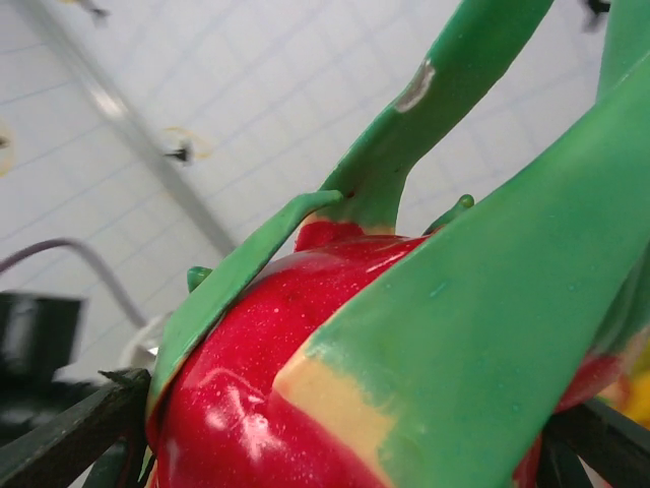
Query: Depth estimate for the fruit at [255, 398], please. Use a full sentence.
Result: From where the picture was taken, the fruit at [255, 398] is about 6.7 centimeters away.
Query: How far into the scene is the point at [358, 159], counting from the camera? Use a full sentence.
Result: The estimated depth of the point at [358, 159] from the camera is 9.6 centimeters.
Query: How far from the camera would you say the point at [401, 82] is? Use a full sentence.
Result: Relative to the camera, the point at [401, 82] sits at a depth of 55.0 centimeters.
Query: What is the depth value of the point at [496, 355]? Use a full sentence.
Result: The image puts the point at [496, 355] at a depth of 6.1 centimeters.
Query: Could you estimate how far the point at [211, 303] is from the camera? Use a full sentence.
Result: The range from the camera to the point at [211, 303] is 8.3 centimeters.
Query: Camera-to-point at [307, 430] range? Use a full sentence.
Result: The camera is separated from the point at [307, 430] by 6.0 centimeters.
